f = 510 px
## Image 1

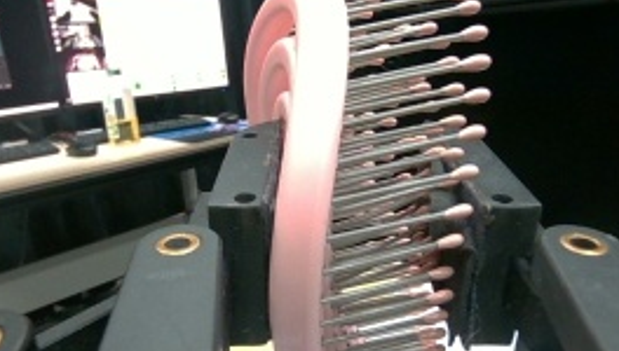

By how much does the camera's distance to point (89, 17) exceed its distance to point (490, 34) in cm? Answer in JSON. {"estimate_cm": 27}
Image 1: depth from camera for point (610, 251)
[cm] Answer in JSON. {"estimate_cm": 7}
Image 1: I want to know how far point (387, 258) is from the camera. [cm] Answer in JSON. {"estimate_cm": 9}
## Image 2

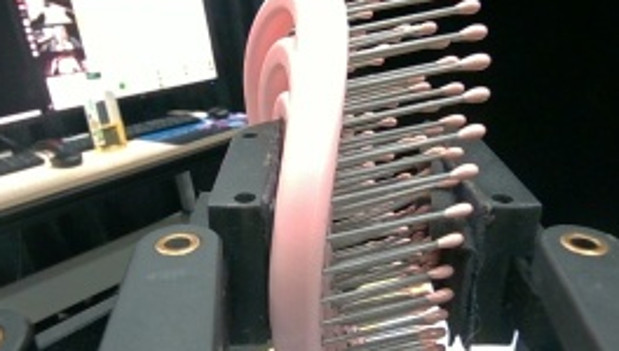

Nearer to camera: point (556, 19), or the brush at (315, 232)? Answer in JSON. {"estimate": "brush at (315, 232)"}
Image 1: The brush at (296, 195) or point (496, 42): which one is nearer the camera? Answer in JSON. {"estimate": "brush at (296, 195)"}
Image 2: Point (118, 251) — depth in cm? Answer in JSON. {"estimate_cm": 172}
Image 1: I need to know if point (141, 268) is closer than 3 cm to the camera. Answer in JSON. {"estimate": false}
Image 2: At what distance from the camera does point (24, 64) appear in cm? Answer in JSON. {"estimate_cm": 143}
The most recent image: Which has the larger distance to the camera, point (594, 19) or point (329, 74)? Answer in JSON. {"estimate": "point (594, 19)"}
